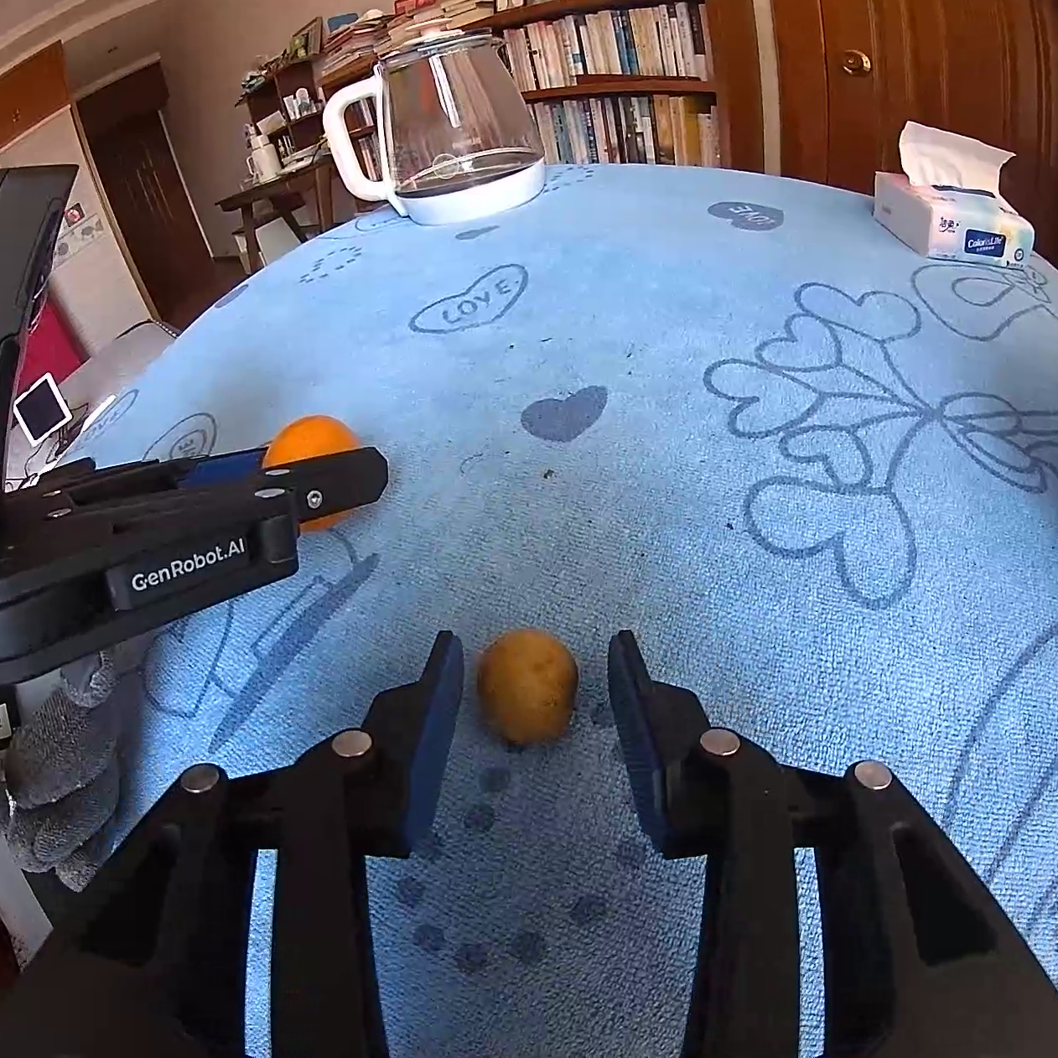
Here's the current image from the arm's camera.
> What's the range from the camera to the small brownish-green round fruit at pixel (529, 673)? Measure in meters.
It's about 0.115 m away.
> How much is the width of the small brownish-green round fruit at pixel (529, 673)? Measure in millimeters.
It measures about 24 mm.
